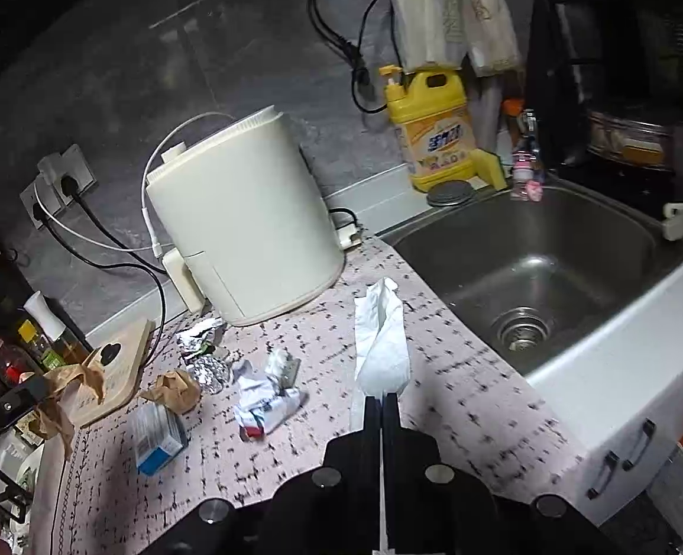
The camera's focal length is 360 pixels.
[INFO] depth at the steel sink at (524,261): 596 mm
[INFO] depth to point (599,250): 459 mm
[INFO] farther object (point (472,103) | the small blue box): point (472,103)
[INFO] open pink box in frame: false
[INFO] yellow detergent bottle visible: true
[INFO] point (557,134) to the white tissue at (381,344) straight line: 555 mm
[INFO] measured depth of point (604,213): 432 mm
